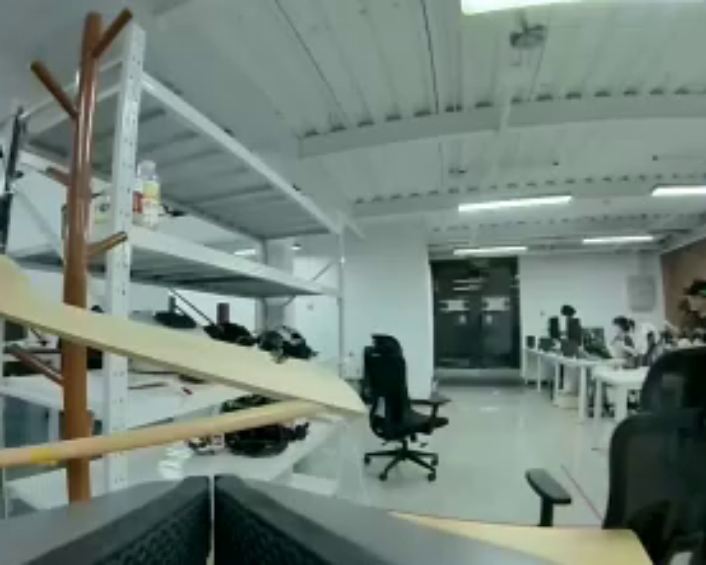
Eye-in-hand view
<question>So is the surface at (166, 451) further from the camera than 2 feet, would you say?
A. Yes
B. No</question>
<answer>A</answer>
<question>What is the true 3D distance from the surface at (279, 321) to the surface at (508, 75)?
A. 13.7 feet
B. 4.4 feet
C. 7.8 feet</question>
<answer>C</answer>
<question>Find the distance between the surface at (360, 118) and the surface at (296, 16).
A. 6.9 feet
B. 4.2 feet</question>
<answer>B</answer>
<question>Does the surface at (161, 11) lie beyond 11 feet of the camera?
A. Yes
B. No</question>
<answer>B</answer>
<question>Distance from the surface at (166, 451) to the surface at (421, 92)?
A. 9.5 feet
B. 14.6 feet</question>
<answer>A</answer>
